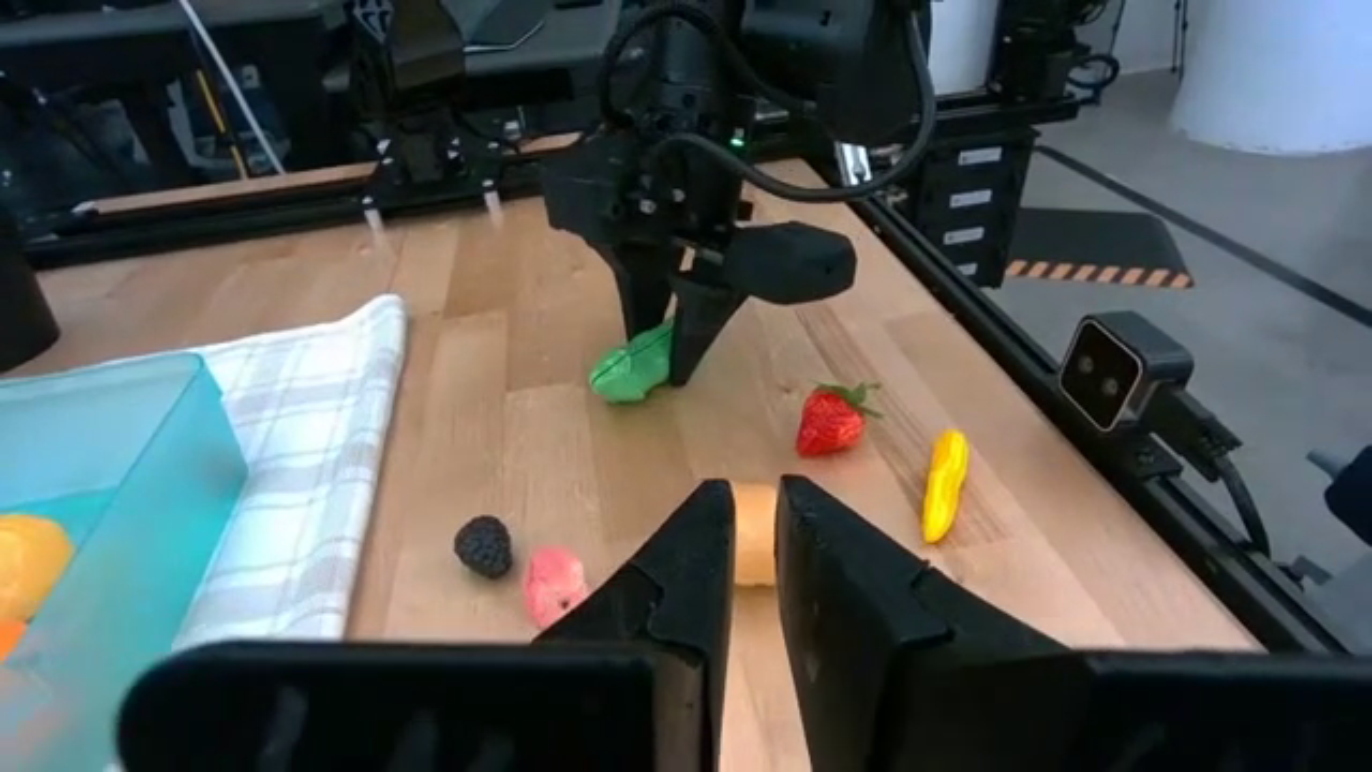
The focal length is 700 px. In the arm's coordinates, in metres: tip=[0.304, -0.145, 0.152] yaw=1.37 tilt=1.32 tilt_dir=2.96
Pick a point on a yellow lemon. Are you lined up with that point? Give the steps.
Yellow lemon: at (35, 545)
Spot straight below the gripper: below the image
Gap right in the image ≈ -0.287 m
Gap up in the image ≈ 0.116 m
Image right, in the arm's axes = (cos(yaw), sin(yaw)) = (cos(1.37), sin(1.37)) = (0.199, 0.980)
Image up, in the arm's axes = (-sin(yaw), cos(yaw)) = (-0.980, 0.199)
Move = gap right × image right + gap up × image up = -0.287 × (0.199, 0.980) + 0.116 × (-0.980, 0.199) = (-0.171, -0.258) m
New position = tip + move = (0.304, -0.145) + (-0.171, -0.258) = (0.133, -0.403) m
Distance to move = √((-0.171)² + (-0.258)²) = 0.310 m
Lined up (within 0.02 m)? 0.310 ≥ 0.02, so no
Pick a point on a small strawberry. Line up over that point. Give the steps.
Small strawberry: at (837, 414)
Spot straight below the gripper: below the image
Gap right in the image ≈ 0.051 m
Gap up in the image ≈ 0.189 m
Image right, in the arm's axes = (cos(yaw), sin(yaw)) = (cos(1.37), sin(1.37)) = (0.199, 0.980)
Image up, in the arm's axes = (-sin(yaw), cos(yaw)) = (-0.980, 0.199)
Move = gap right × image right + gap up × image up = 0.051 × (0.199, 0.980) + 0.189 × (-0.980, 0.199) = (-0.175, 0.088) m
New position = tip + move = (0.304, -0.145) + (-0.175, 0.088) = (0.129, -0.057) m
Distance to move = √((-0.175)² + 0.088²) = 0.196 m
Lined up to begin with (within 0.02 m)? 0.196 ≥ 0.02, so no
